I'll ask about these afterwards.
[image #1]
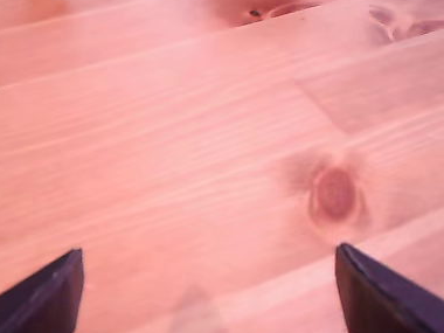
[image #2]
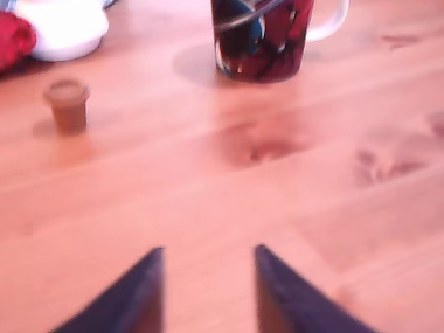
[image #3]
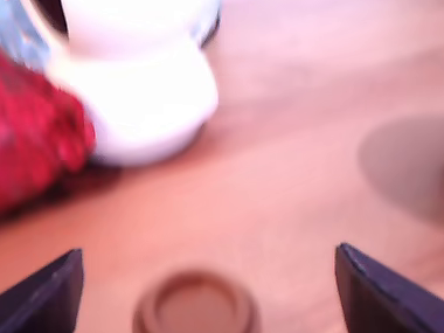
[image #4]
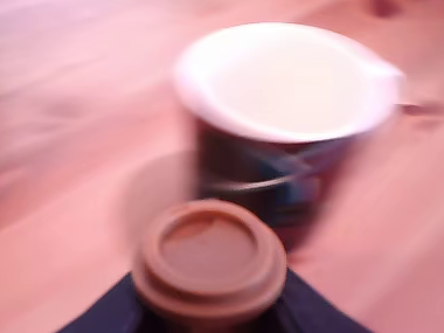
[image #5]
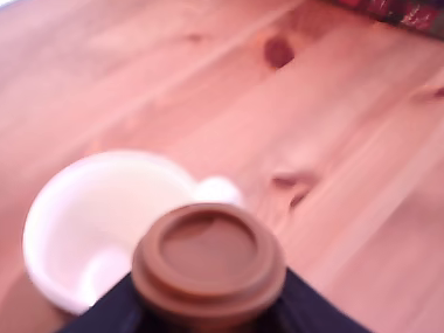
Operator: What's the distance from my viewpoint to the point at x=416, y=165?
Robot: ~37.3 centimetres.
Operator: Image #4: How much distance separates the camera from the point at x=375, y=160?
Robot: ~29.6 centimetres.
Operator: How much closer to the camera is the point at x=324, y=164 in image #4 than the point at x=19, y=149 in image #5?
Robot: 15.8 centimetres.
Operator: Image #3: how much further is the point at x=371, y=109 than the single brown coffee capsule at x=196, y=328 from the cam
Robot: ~14.0 centimetres.
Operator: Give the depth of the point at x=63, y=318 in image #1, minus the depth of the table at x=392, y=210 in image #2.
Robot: -18.6 centimetres.
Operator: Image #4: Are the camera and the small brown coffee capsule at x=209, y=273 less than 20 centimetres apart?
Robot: Yep.
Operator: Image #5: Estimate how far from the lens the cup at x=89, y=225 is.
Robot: ~27.6 centimetres.
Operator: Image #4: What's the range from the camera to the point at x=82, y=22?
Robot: ~37.4 centimetres.
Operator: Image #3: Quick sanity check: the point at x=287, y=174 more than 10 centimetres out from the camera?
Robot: Yep.
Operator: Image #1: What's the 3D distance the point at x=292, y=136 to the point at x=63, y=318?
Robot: ~13.8 centimetres.
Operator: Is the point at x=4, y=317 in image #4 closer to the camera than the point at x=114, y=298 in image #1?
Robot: Nope.
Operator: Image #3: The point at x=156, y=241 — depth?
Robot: ~18.9 centimetres.
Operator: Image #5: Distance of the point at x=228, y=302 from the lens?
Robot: ~9.4 centimetres.
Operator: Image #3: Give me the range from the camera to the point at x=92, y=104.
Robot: ~20.6 centimetres.
